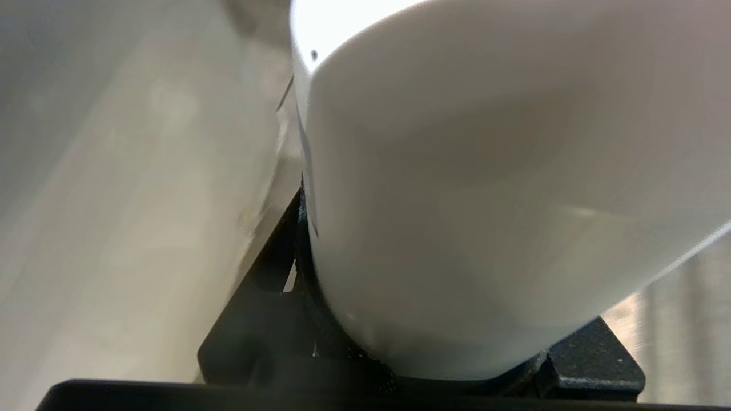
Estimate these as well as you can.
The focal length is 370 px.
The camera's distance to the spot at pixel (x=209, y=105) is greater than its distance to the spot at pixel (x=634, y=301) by 0.080 m.
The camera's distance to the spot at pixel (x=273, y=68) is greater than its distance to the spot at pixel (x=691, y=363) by 0.130 m.
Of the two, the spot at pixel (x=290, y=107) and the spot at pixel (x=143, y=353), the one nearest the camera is the spot at pixel (x=143, y=353).
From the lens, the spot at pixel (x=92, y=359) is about 0.270 m away.
